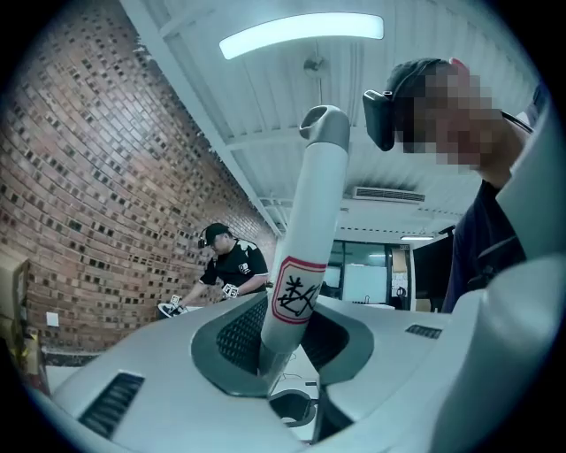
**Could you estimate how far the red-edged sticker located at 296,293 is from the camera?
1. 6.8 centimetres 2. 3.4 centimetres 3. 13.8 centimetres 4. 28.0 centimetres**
1

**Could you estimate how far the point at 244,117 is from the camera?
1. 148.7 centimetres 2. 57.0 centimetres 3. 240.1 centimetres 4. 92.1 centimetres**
1

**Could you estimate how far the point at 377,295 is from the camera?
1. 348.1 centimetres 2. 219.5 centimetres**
1

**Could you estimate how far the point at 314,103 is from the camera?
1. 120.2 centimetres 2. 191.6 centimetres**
1

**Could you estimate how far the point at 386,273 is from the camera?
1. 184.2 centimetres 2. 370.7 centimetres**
2

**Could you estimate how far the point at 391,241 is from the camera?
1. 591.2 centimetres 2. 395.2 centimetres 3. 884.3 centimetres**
2

